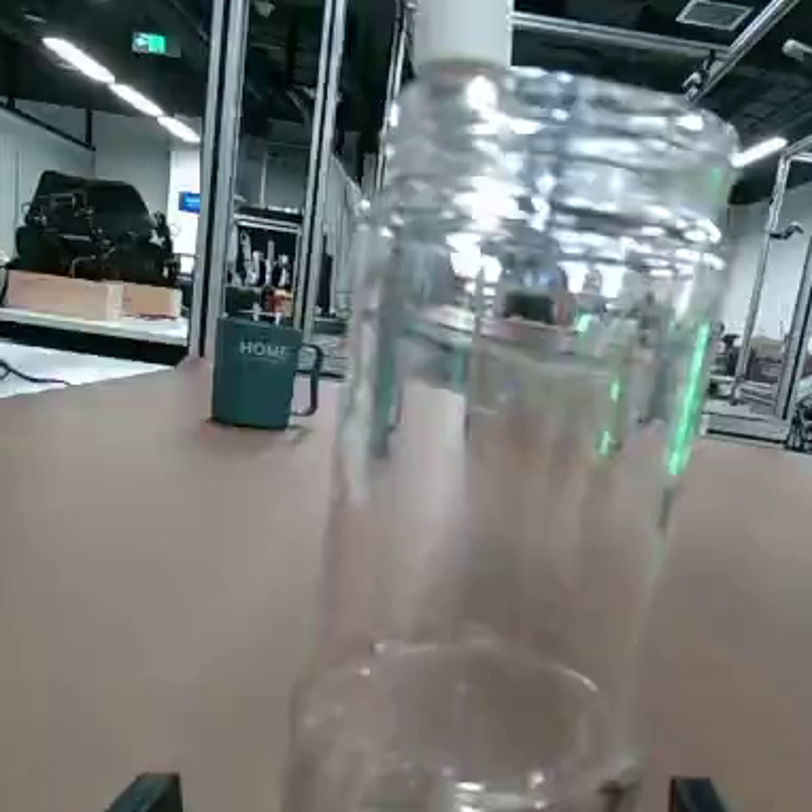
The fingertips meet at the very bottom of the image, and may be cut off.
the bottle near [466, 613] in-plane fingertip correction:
6 mm right, 31 mm up
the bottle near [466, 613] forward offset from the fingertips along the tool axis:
10 mm
